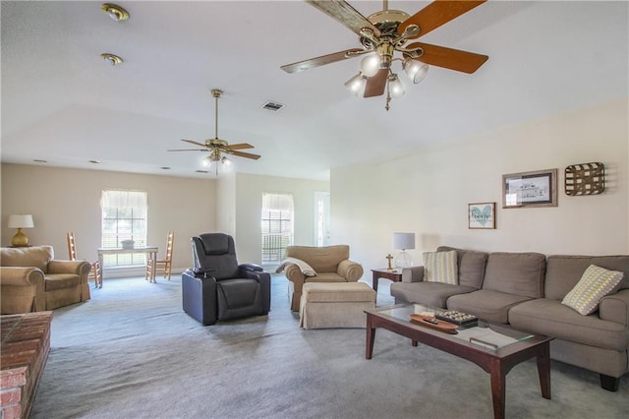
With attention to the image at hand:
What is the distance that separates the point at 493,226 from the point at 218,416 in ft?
12.2

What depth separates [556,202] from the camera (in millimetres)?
3621

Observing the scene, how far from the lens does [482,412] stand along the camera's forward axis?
214cm

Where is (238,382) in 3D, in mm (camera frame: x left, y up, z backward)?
(586, -1326, -2529)

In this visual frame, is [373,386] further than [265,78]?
No

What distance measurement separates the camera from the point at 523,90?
11.4 feet

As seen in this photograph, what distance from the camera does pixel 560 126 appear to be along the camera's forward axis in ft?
11.8

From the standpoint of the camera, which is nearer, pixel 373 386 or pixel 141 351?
pixel 373 386

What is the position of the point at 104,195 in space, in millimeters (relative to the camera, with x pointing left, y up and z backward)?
(4519, 307, -7086)

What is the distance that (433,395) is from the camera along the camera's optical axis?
2.33m

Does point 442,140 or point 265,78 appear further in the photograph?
point 442,140

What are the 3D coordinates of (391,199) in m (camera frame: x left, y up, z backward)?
(-1.32, 0.18, -5.64)

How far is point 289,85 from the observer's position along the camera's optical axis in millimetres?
3820

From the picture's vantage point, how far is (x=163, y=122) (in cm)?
530

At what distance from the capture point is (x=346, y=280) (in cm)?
454

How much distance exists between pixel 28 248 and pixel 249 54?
15.6 ft

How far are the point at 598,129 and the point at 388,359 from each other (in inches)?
123

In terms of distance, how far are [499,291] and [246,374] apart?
111 inches

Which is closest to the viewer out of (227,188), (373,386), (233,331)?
(373,386)

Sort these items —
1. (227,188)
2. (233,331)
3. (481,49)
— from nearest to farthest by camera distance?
(481,49), (233,331), (227,188)

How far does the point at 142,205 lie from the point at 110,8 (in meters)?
5.86

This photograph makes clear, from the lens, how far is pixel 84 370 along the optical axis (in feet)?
8.94

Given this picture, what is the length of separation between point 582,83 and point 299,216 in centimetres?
603
